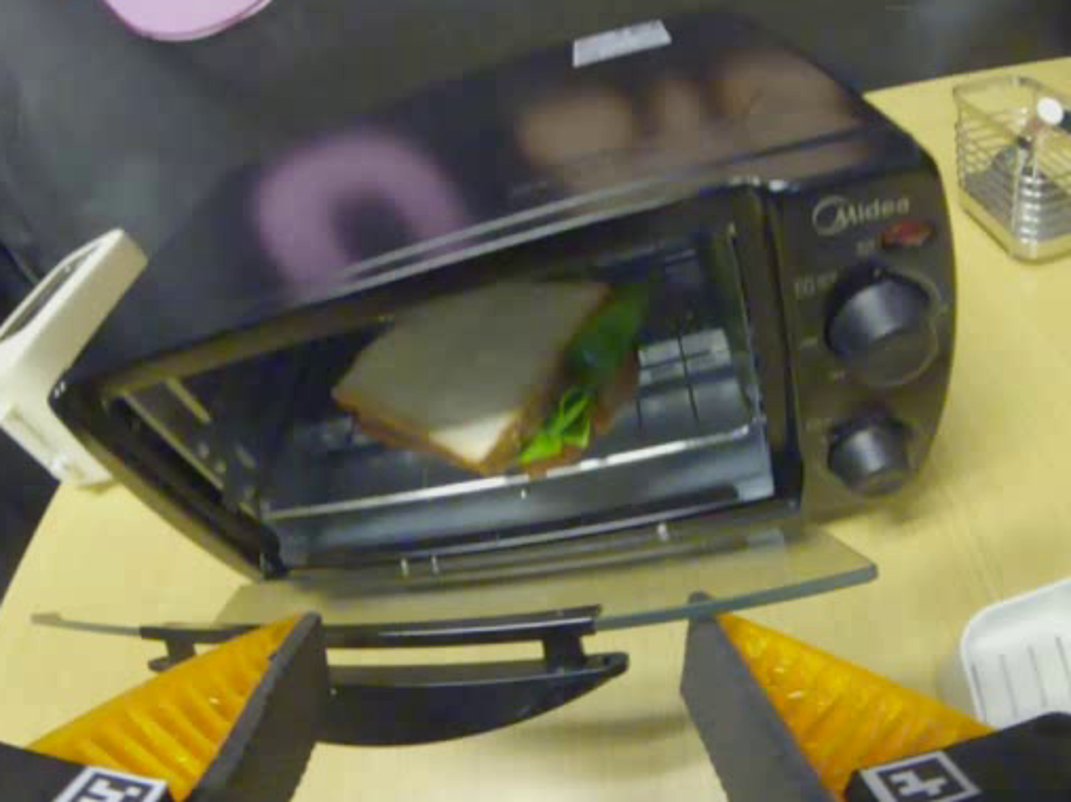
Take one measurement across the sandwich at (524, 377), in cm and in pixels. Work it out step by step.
Physical span ≈ 13.8 cm
Opposite edges: (343, 377), (636, 377)
Span in pixels = 636 − 343 = 293 px
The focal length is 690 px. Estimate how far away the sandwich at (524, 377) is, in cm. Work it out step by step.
Distance = focal length × physical span ÷ span in pixels = 690 × 13.8 ÷ 293 = 32.5 cm
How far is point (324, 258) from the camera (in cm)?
23.7
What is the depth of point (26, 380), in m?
0.464
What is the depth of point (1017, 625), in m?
0.204
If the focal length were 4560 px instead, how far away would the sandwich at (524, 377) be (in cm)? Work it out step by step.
Distance = focal length × physical span ÷ span in pixels = 4560 × 13.8 ÷ 293 = 214.8 cm
